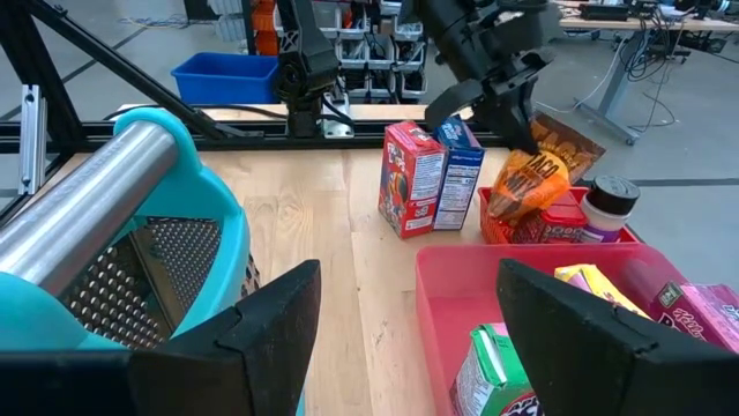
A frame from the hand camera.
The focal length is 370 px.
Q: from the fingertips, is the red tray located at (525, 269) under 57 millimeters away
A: Yes.
